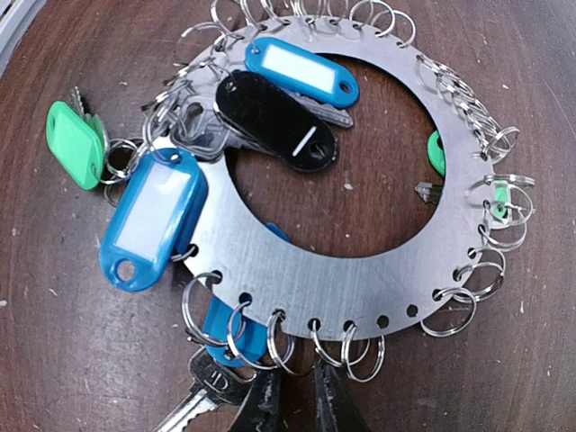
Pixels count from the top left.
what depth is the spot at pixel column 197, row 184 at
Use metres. Approx. 0.090 m
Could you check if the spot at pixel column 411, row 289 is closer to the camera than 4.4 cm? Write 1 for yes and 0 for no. 0
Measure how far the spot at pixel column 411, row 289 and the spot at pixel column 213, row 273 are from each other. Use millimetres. Approx. 66 mm
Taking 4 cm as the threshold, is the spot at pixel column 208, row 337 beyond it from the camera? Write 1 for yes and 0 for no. 1
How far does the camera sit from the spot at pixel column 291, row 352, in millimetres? Approx. 96 mm
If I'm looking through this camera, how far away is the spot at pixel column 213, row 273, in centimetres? Approx. 9.2 cm
